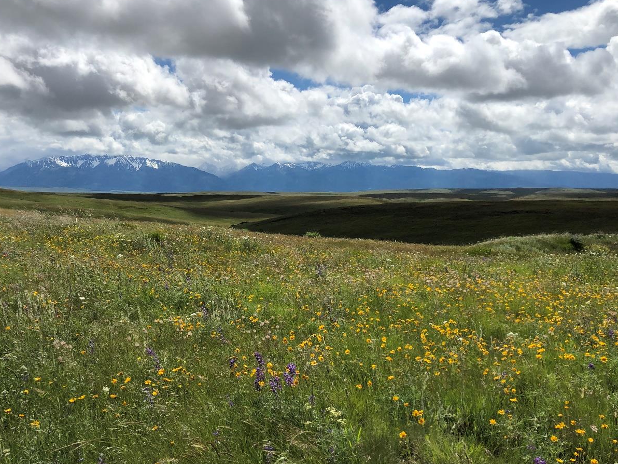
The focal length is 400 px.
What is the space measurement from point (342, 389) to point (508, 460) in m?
1.71

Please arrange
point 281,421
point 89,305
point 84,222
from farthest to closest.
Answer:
point 84,222 > point 89,305 > point 281,421

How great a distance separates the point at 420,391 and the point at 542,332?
3585mm

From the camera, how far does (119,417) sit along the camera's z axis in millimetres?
4339

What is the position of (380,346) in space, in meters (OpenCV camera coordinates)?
(1.07, 1.71, 5.85)

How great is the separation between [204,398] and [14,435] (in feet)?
6.01

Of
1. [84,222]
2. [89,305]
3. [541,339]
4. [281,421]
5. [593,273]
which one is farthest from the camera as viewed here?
[84,222]

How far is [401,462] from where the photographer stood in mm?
3260

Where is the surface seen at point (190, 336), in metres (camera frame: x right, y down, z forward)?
(-1.89, 1.67, 6.37)

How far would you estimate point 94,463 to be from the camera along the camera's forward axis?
3671mm

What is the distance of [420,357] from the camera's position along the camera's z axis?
17.8 ft

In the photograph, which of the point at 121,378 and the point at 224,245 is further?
the point at 224,245

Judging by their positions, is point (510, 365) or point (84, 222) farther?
point (84, 222)

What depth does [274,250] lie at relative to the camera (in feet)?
54.6

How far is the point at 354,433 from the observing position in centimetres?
361

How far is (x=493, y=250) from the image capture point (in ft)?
81.3

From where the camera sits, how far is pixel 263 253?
16.2 metres

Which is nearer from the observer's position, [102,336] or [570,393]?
[570,393]

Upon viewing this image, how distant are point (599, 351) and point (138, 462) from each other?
6.14 m

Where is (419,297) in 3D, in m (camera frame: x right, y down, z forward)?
(2.47, 1.47, 8.74)

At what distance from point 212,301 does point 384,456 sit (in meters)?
5.46

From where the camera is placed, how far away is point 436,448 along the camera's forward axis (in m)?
3.30

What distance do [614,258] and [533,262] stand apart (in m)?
5.80
